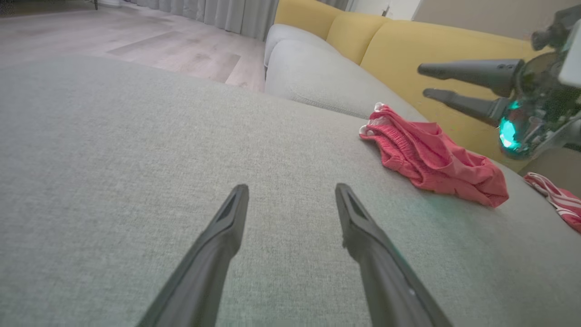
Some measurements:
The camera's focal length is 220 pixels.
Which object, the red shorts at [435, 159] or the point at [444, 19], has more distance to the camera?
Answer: That would be the point at [444, 19].
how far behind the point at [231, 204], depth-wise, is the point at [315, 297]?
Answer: I'd say 54 mm.
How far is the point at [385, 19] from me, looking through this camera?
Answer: Depth: 1464 mm.
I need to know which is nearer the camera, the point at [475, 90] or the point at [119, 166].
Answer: The point at [119, 166] is closer.
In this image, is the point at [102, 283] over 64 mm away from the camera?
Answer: yep
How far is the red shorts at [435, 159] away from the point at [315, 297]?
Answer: Approximately 224 mm.
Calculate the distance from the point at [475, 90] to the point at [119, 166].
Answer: Approximately 926 mm.
